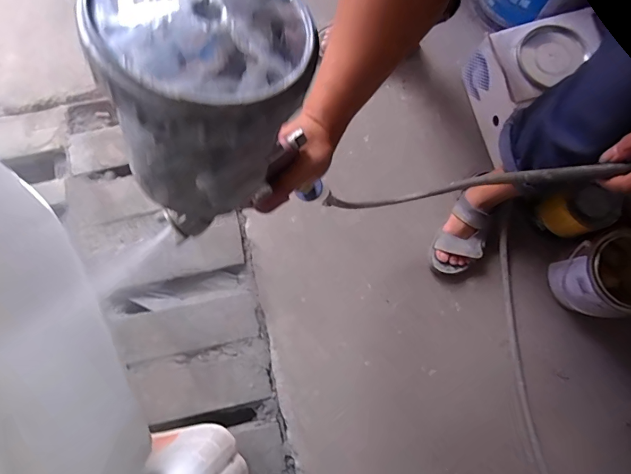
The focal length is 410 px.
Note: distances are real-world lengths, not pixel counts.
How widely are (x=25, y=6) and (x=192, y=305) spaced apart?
0.894m

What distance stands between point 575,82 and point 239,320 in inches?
29.51

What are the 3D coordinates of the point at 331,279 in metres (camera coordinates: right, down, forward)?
(0.036, 0.096, 0.911)

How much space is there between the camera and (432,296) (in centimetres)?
89.8

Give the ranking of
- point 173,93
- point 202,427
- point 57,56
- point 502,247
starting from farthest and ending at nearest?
point 57,56, point 502,247, point 202,427, point 173,93

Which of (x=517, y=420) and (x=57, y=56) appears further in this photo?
(x=57, y=56)

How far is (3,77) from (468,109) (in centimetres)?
114.8

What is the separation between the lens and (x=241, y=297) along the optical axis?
905 mm

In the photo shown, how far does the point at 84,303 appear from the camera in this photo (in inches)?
21.27

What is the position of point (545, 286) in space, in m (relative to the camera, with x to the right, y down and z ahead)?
(0.501, 0.107, 0.887)

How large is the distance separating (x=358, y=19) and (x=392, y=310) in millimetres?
648

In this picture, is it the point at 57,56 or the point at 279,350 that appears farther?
the point at 57,56

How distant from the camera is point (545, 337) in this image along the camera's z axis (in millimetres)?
880

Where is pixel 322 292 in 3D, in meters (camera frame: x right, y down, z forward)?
(0.015, 0.123, 0.902)

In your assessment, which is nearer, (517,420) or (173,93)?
(173,93)

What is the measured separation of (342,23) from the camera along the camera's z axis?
372 mm

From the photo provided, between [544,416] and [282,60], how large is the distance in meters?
0.961

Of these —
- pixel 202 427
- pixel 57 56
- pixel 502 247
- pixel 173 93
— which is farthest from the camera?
pixel 57 56

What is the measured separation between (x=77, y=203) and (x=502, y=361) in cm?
101.7

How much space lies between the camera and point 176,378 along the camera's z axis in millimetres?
871

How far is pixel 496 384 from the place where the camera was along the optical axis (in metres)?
0.873

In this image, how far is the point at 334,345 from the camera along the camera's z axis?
867 mm

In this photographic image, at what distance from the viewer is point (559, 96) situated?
61.8 cm
